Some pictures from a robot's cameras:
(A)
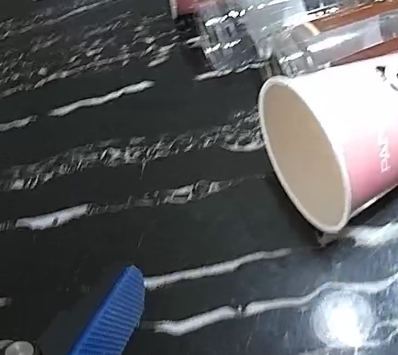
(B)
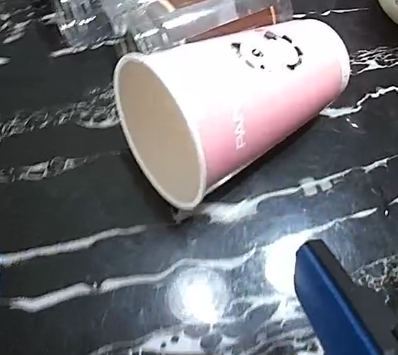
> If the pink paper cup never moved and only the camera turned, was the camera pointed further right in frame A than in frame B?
no
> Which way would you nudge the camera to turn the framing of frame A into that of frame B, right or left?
right
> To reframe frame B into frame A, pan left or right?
left
